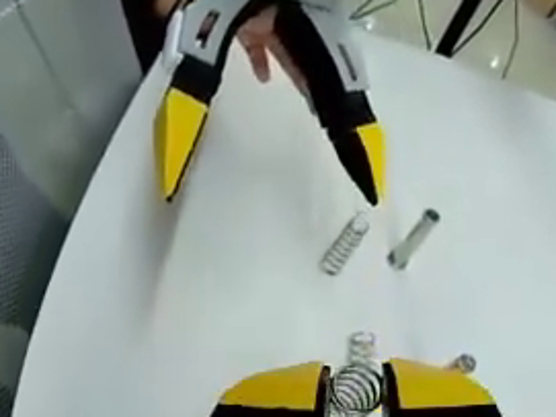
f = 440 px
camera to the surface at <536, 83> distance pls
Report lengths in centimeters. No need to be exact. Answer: 261
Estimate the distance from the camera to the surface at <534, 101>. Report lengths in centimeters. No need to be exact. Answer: 59
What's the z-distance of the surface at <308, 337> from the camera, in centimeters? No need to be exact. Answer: 26
